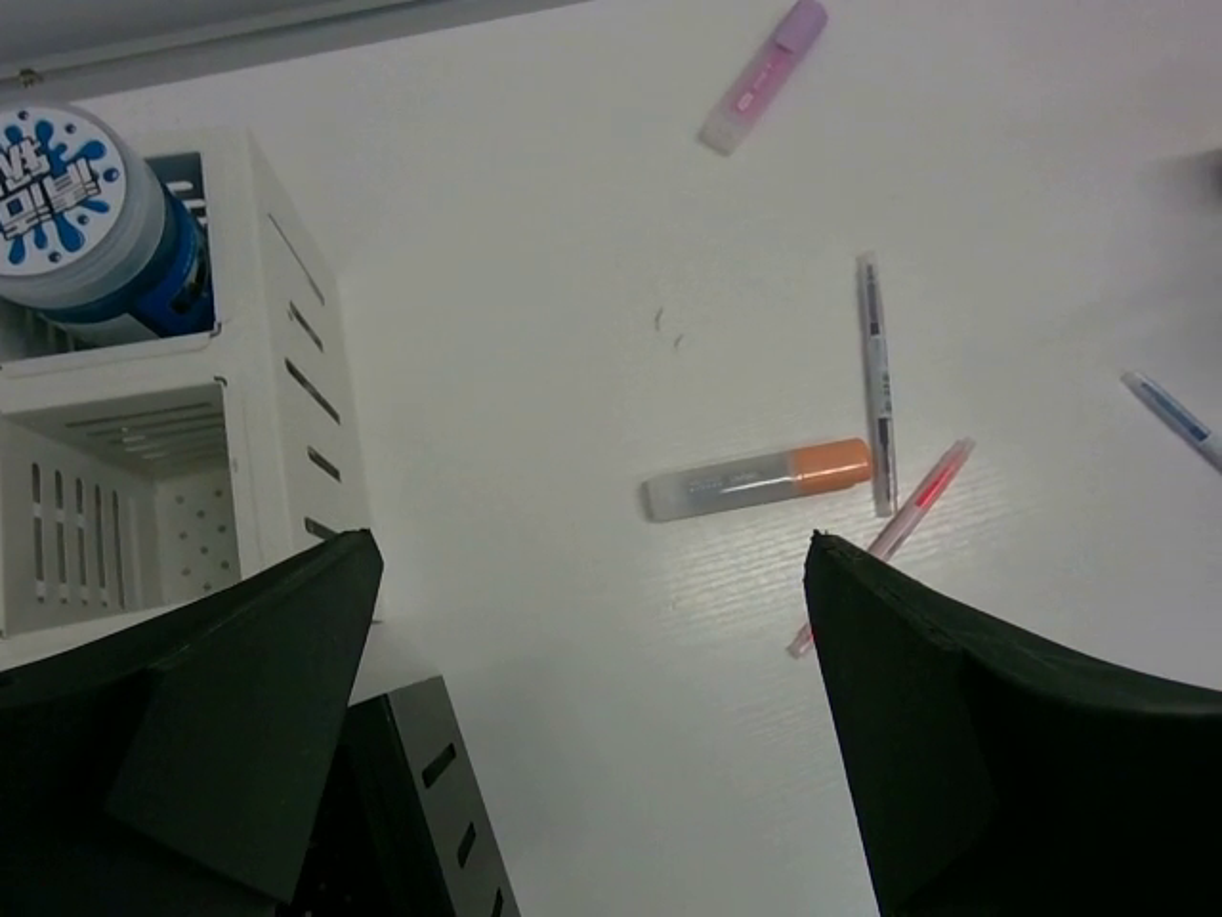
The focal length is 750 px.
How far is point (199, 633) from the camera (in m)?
0.093
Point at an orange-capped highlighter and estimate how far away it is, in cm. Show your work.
Pixel: (833, 467)
Edges: (646, 500), (869, 459)
Apparent span = √((869 - 646)² + (500 - 459)²) = 227 px
Real span ≈ 11.9 cm
Depth = focal length · real span / apparent span = 750 · 11.9 / 227 = 39.3 cm
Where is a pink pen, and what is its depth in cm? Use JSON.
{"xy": [783, 52], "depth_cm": 45.4}
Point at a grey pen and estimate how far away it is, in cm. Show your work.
Pixel: (867, 266)
Edges: (867, 253), (888, 514)
Apparent span = √((888 - 867)² + (514 - 253)²) = 262 px
Real span ≈ 15.3 cm
Depth = focal length · real span / apparent span = 750 · 15.3 / 262 = 43.8 cm
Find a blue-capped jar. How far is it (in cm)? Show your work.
Pixel: (104, 253)
Edges: (106, 128), (106, 344)
Apparent span = 344 - 128 = 216 px
Real span ≈ 7.3 cm
Depth = focal length · real span / apparent span = 750 · 7.3 / 216 = 25.3 cm
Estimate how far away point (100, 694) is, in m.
0.072
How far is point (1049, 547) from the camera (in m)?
0.402
